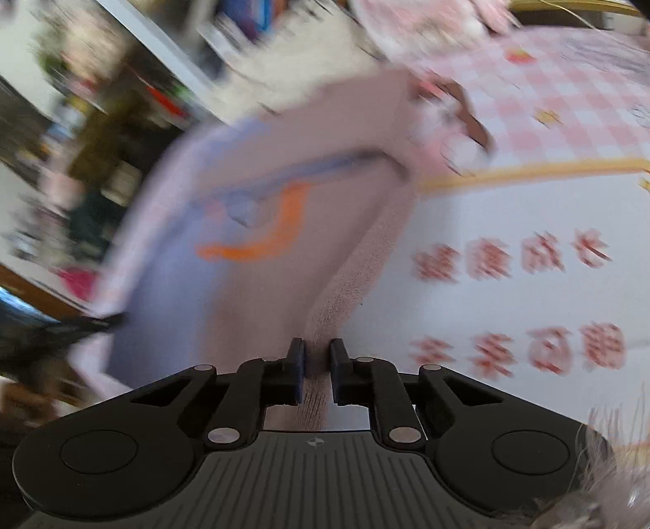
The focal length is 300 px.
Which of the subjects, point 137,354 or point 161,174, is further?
point 161,174

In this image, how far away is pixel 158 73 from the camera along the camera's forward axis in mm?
688

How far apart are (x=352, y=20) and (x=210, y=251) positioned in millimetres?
410

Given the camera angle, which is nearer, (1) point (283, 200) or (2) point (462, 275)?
(2) point (462, 275)

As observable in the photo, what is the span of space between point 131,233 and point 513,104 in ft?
2.241

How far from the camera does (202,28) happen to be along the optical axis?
0.447 m

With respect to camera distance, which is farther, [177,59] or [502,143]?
[177,59]

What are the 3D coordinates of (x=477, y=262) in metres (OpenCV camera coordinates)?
(0.099, -0.002, 0.183)

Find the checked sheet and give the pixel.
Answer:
(571, 100)

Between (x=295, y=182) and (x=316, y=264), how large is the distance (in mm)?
115

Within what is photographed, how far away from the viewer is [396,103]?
0.974 ft

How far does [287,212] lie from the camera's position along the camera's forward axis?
0.966 ft

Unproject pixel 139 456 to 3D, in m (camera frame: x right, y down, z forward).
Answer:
(-0.035, 0.036, 0.042)

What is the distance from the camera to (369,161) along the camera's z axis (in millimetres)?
273

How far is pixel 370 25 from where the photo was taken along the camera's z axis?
0.344 metres

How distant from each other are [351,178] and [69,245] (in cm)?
92.3

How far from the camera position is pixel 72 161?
0.600 m

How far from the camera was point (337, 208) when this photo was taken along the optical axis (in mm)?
266
